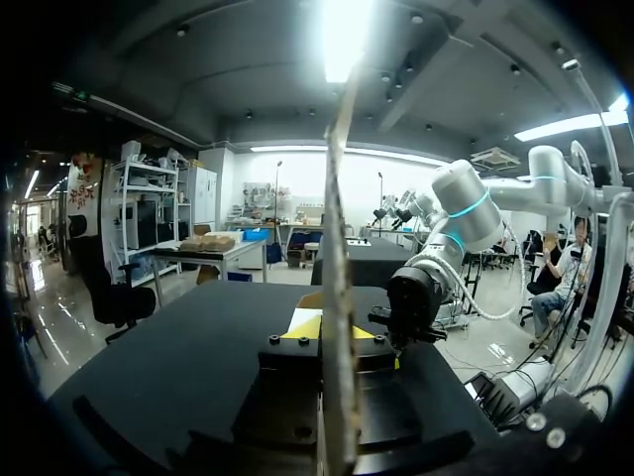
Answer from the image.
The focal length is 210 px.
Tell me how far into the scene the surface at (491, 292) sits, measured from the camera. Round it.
The camera is 243 centimeters from the surface at (491, 292).
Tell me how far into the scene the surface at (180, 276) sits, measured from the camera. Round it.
The camera is 278 centimeters from the surface at (180, 276).
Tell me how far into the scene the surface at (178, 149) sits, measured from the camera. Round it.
The camera is 327 centimeters from the surface at (178, 149).
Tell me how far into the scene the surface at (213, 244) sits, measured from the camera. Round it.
The camera is 132 centimeters from the surface at (213, 244).
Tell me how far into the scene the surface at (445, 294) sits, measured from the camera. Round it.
The camera is 33 centimeters from the surface at (445, 294).
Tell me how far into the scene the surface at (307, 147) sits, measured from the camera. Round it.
The camera is 446 centimeters from the surface at (307, 147).
